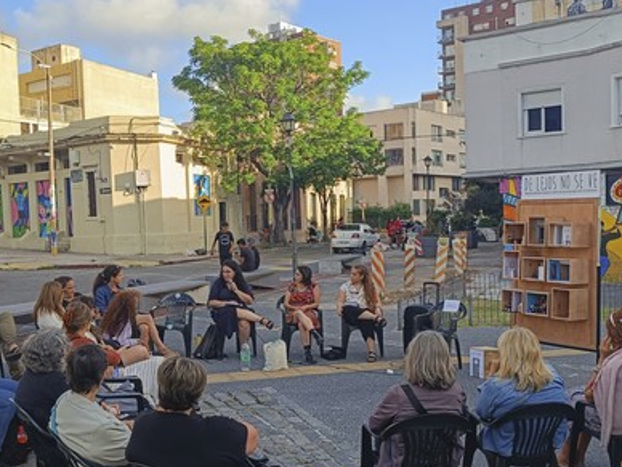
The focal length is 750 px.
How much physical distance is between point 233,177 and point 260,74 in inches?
210

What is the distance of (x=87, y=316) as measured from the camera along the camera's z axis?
6196 mm

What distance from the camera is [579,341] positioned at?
934cm

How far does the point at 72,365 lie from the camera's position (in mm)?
3843

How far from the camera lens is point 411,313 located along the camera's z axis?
9463mm

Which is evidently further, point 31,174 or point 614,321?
point 31,174

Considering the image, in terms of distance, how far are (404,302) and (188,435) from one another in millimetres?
13707

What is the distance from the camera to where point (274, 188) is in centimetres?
4061

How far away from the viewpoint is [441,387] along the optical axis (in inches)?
169

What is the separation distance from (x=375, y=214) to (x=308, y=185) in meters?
14.4

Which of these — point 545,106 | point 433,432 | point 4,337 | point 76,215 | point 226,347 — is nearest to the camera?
point 433,432

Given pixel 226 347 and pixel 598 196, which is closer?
pixel 598 196

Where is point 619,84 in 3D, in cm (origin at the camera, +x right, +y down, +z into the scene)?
(889, -428, 2168)

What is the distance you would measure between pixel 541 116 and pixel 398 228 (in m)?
19.1

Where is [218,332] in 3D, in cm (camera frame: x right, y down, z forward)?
(-122, 131, 980)

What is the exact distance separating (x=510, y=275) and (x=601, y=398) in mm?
5857

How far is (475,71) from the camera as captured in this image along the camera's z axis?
82.8 ft

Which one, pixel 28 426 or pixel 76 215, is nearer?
pixel 28 426

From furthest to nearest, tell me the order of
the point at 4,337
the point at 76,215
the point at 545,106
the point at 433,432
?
the point at 76,215
the point at 545,106
the point at 4,337
the point at 433,432

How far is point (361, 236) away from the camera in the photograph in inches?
1530

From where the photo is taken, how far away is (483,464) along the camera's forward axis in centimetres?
570

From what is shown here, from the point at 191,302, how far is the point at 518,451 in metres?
6.42

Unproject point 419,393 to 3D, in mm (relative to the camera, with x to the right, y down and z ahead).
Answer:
(630, 934, 4304)
